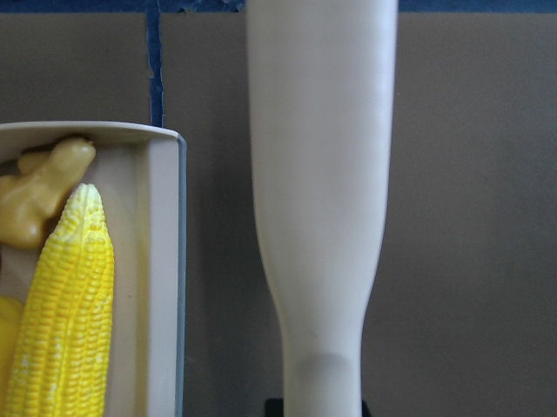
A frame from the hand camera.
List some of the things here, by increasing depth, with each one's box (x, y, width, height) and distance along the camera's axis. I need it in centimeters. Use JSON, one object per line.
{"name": "yellow corn cob", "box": [3, 184, 111, 233], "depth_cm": 21.6}
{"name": "tan ginger root", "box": [0, 136, 96, 113], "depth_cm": 23.5}
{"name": "white plastic bin", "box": [0, 122, 185, 295], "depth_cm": 25.8}

